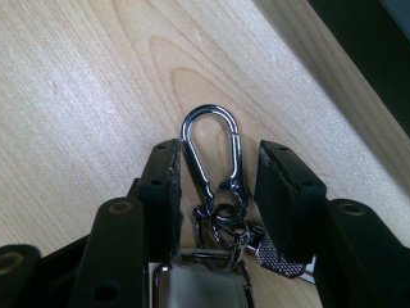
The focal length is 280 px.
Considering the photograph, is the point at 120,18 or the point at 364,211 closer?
the point at 364,211

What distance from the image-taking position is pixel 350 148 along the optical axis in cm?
10.9

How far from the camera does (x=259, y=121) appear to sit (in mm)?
109

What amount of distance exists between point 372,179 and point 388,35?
5.4 centimetres

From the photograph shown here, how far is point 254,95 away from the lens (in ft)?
0.356

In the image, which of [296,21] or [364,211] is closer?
[364,211]

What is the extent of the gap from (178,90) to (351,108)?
0.067m

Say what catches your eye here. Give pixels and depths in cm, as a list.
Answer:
- wooden table [41, 96]: 11.0 cm

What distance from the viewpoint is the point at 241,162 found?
107 mm

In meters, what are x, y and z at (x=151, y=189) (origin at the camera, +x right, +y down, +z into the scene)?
(-0.013, 0.009, 0.070)

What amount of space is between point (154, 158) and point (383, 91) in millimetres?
82

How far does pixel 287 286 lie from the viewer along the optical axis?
112 mm

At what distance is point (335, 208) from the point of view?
69 millimetres

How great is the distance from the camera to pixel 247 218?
9.5 centimetres

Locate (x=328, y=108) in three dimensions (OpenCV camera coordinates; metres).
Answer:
(0.048, -0.018, 0.109)

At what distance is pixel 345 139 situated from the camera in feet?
0.358
